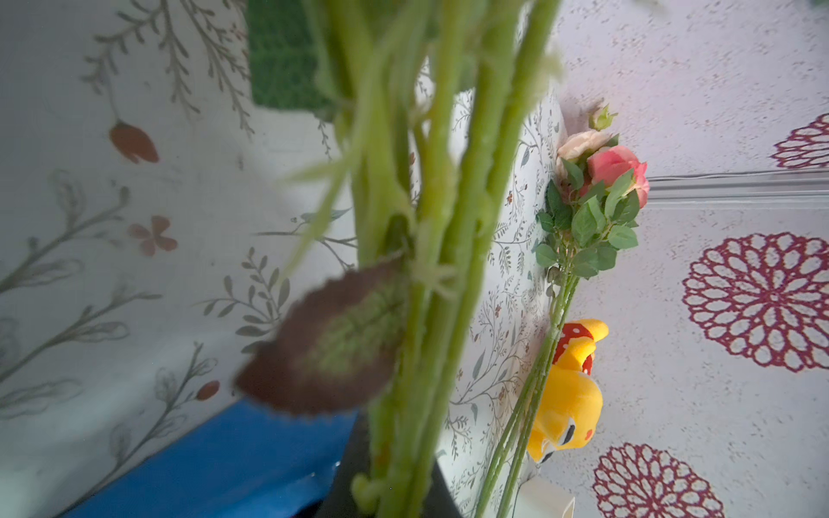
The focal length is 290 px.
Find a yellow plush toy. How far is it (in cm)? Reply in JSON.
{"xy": [571, 398], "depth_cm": 36.5}
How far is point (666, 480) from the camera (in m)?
0.490
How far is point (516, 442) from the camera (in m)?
0.346
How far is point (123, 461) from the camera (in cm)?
8.5
